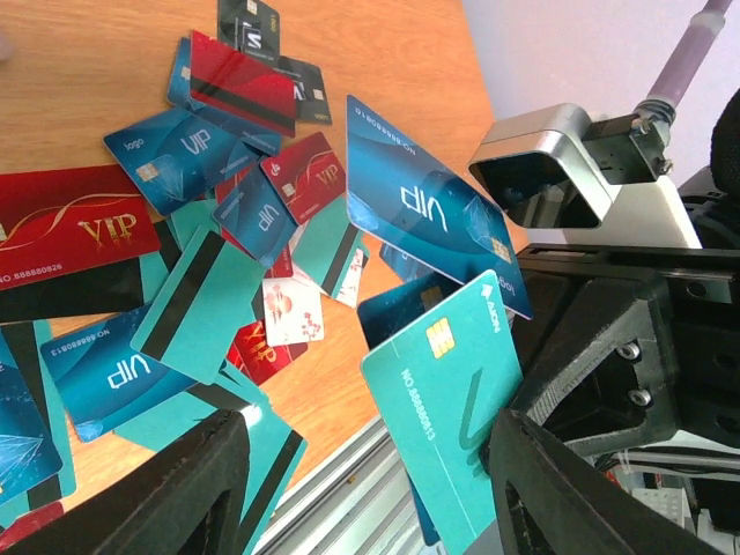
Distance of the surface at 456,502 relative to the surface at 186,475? Measured point to point, the surface at 186,475 and the surface at 456,502 are 108 mm apart.
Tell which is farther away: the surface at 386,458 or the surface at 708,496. In this photo, of the surface at 386,458 and the surface at 708,496, the more distant one is the surface at 708,496.
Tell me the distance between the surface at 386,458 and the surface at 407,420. Going straight from the surface at 386,458 to the surface at 407,420 covers 274 mm.
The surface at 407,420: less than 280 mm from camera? Yes.
